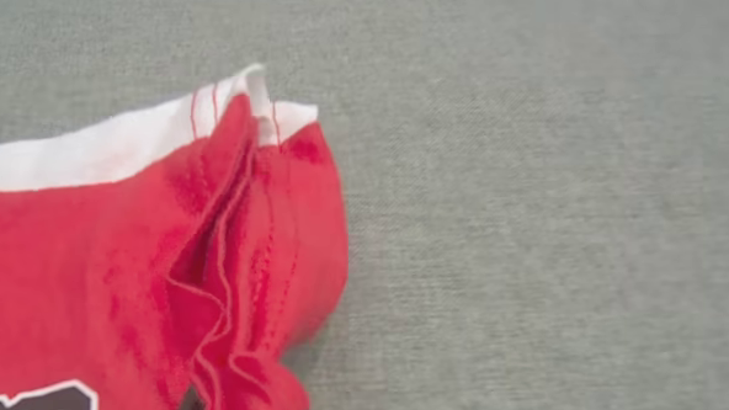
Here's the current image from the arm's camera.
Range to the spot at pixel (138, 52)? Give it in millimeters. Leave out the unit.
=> 202
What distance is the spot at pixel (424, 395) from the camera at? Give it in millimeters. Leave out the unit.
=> 131
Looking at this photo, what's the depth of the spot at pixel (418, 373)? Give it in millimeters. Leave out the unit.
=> 135
